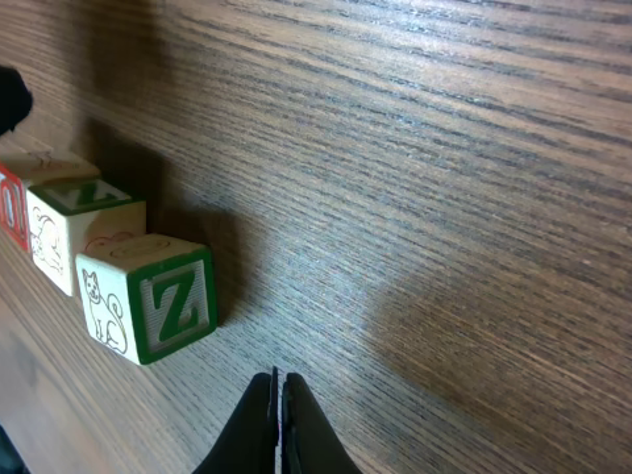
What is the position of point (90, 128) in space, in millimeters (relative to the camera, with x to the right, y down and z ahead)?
(-89, -43, 160)

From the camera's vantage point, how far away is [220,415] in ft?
0.502

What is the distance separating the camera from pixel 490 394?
0.090 m

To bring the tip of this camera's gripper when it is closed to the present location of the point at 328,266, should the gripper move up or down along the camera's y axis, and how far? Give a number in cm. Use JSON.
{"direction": "up", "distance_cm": 2.7}

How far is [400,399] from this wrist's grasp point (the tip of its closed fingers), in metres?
0.030

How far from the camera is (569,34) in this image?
68 mm

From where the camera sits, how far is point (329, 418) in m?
0.119

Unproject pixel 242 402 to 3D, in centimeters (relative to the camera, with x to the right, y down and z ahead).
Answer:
(-1.3, 3.0, 7.6)

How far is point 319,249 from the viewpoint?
10.7 centimetres

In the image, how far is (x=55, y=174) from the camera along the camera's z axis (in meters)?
0.148

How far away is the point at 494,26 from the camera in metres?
0.074

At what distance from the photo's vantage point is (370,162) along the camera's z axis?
93 mm

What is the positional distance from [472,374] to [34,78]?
206 millimetres

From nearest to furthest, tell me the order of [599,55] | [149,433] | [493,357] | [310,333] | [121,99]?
1. [599,55]
2. [493,357]
3. [310,333]
4. [121,99]
5. [149,433]

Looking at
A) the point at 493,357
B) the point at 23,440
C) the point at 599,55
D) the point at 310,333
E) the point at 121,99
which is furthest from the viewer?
the point at 23,440

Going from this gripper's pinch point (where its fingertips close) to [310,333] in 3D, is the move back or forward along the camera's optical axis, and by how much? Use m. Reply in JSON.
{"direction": "forward", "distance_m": 0.022}

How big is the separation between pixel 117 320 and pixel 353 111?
87 millimetres

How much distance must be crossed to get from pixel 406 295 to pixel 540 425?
0.035 meters

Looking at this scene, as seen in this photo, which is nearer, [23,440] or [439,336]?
[439,336]

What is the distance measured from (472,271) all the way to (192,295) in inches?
3.18

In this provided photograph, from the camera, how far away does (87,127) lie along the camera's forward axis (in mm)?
161

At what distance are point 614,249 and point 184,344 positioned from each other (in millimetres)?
110

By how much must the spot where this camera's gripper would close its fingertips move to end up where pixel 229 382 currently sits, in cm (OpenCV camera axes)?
(-2.1, 1.5, 5.0)

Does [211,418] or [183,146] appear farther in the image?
[211,418]

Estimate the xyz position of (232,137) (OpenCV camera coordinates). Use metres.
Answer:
(-0.023, -0.027, 0.116)

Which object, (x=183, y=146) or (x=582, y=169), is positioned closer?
(x=582, y=169)

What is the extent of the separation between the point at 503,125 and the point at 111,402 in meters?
0.222
